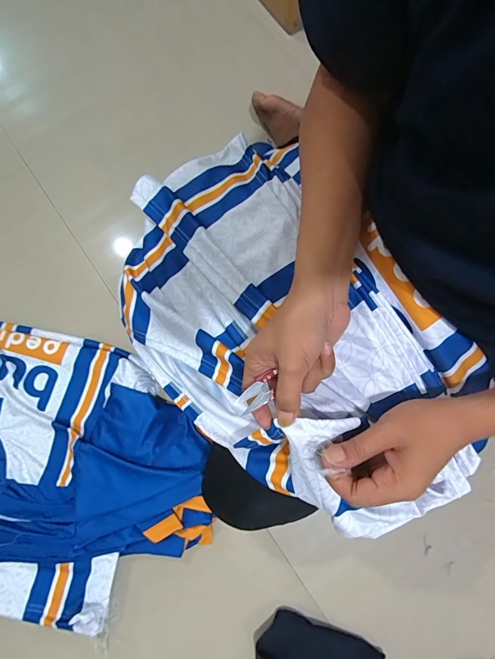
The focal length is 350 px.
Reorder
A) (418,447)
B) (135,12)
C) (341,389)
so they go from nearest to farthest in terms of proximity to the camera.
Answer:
(418,447), (341,389), (135,12)

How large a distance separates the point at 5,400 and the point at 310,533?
55.8cm

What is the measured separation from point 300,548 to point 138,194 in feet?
1.94

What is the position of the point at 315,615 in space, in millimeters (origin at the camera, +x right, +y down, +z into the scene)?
(106, 450, 534)

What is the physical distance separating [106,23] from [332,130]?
69.8cm

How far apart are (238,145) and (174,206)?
0.438 ft

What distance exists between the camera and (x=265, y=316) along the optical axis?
42.6 centimetres

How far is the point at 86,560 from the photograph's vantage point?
53.5 centimetres

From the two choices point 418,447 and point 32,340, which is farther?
point 32,340

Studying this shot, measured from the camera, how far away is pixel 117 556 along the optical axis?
0.54 metres

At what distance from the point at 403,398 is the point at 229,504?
268 millimetres

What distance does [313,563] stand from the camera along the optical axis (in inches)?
21.62

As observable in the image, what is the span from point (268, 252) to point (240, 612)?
55.1 centimetres

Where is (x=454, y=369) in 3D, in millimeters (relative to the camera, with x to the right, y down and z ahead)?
(232, 45, 389)

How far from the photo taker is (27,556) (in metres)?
0.54

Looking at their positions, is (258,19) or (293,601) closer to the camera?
(293,601)

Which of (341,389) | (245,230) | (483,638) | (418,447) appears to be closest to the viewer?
(418,447)

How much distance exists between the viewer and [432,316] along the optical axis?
0.38 m

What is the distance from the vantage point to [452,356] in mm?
388

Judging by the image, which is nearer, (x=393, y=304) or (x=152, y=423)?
(x=393, y=304)

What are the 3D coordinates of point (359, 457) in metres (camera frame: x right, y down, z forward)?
(0.103, 0.118, 0.319)

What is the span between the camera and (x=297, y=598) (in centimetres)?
54.0

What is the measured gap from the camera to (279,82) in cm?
95.4
